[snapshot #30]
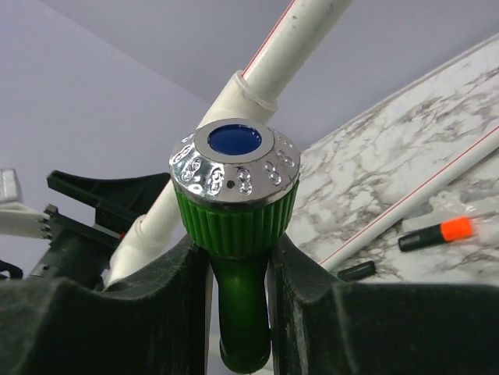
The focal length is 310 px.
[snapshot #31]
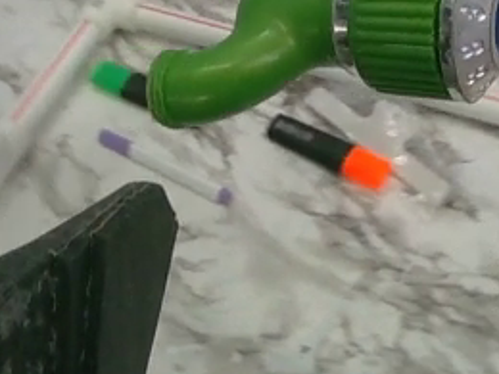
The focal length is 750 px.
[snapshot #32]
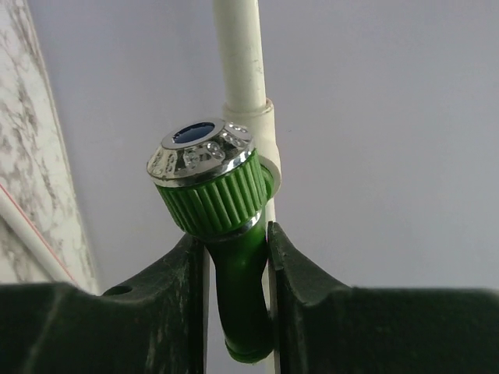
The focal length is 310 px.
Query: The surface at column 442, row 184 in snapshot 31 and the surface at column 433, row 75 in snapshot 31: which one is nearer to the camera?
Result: The nearer to the camera, of the surface at column 442, row 184 in snapshot 31 and the surface at column 433, row 75 in snapshot 31, is the surface at column 433, row 75 in snapshot 31.
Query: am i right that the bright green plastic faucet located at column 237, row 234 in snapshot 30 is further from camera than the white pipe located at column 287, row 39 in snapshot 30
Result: no
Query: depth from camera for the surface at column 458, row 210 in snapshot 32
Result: The estimated depth of the surface at column 458, row 210 in snapshot 32 from the camera is 71.0 centimetres.
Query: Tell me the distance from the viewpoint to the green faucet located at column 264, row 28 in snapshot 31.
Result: The distance between the camera and the green faucet located at column 264, row 28 in snapshot 31 comes out to 18.3 centimetres.
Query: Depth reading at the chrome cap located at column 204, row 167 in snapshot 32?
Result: From where the picture was taken, the chrome cap located at column 204, row 167 in snapshot 32 is about 9.5 centimetres away.
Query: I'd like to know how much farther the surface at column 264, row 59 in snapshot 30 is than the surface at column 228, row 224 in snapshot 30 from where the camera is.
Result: Measured from the camera, the surface at column 264, row 59 in snapshot 30 sits behind the surface at column 228, row 224 in snapshot 30 by 7.6 centimetres.
